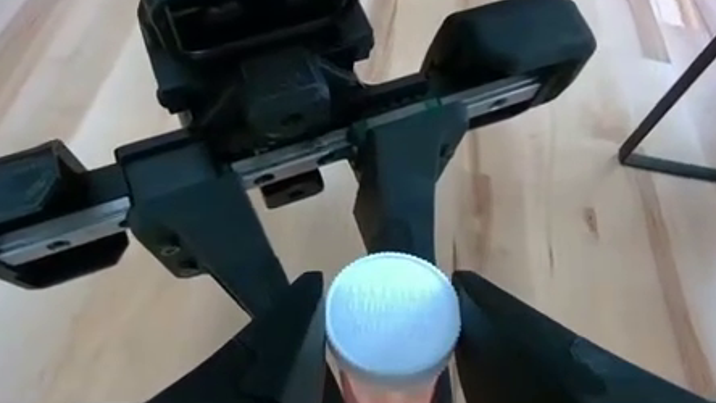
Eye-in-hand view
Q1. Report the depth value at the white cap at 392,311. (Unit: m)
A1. It's roughly 0.099 m from the lens.

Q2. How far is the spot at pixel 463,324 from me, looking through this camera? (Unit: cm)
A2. Depth: 9.5 cm.

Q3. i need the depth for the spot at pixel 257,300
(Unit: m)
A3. Roughly 0.136 m.

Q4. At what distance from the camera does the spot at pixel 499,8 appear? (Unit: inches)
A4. 6.0 in, roughly.

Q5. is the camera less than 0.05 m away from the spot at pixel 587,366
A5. Nope

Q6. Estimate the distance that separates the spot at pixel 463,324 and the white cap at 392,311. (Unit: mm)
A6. That's roughly 13 mm.

